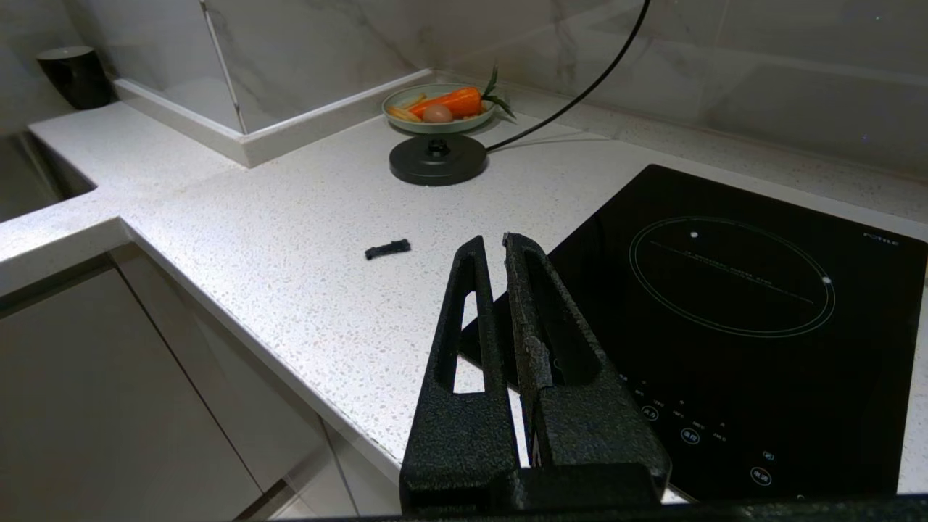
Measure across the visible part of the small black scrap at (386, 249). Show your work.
Physical span: about 4.9 cm
Edges: (365, 254), (409, 244)
Span in the image = sqrt((409 - 365)^2 + (254 - 244)^2) = 45 px
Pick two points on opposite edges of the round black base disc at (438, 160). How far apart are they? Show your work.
Physical span: about 13.6 cm
Edges: (390, 160), (486, 160)
Span in the image = 486 - 390 = 96 px
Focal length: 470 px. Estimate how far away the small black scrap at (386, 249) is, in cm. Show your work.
Distance = focal length * physical span / span in the image = 470 * 4.9 / 45 = 51.2 cm
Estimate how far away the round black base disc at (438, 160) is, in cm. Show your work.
Distance = focal length * physical span / span in the image = 470 * 13.6 / 96 = 66.6 cm
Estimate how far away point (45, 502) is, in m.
0.68
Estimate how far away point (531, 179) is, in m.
0.63
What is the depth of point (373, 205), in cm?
59.6
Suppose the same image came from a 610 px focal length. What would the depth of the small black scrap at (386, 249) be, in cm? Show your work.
Distance = focal length * physical span / span in the image = 610 * 4.9 / 45 = 66.4 cm
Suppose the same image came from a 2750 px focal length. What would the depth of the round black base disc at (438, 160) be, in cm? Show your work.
Distance = focal length * physical span / span in the image = 2750 * 13.6 / 96 = 389.6 cm
